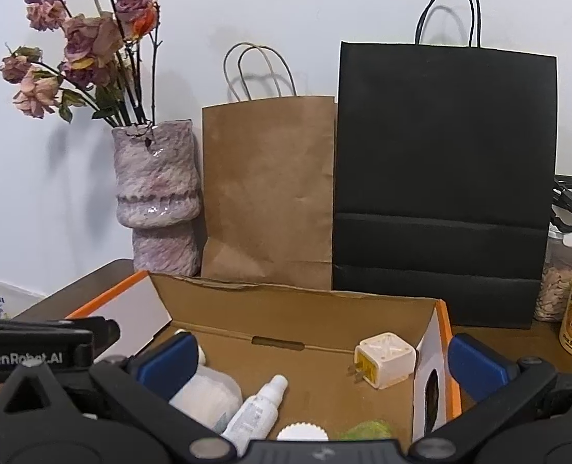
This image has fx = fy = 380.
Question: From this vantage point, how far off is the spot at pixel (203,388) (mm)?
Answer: 273 mm

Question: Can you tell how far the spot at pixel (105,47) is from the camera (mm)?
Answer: 404 mm

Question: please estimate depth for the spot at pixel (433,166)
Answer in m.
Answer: 0.398 m

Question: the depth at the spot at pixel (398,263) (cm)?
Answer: 43.6 cm

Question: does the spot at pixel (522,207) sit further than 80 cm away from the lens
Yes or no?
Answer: No

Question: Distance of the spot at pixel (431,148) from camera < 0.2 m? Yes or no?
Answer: No

